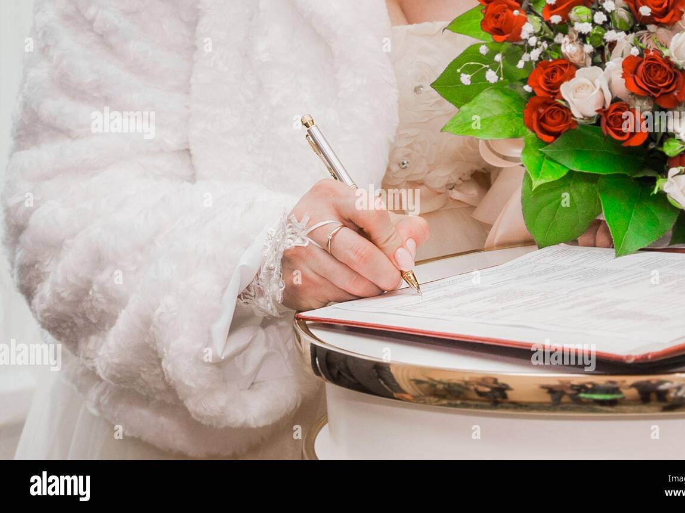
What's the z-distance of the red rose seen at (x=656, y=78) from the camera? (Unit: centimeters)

67.3 cm

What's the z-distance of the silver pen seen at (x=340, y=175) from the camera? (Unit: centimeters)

71.1 cm

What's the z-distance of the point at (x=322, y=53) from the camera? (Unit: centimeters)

85.1 cm

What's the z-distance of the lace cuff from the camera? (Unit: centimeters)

68.6 cm

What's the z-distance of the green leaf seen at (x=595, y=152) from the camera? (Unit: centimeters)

70.6 cm

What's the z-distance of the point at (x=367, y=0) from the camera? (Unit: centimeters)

83.7 cm

